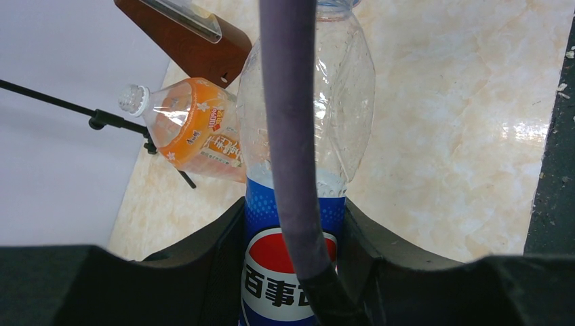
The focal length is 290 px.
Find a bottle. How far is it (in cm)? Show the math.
Location: (186, 111)
Opposite edges: (175, 84), (185, 171)
Size in the image = √((185 - 175)² + (171 - 84)²) = 88 px
Physical size ≈ 9.5 cm
Depth = focal length × physical size / size in the image = 290 × 9.5 / 88 = 31.3 cm
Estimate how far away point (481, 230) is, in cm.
25.0
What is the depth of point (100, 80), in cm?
59.4
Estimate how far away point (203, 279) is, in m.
0.072
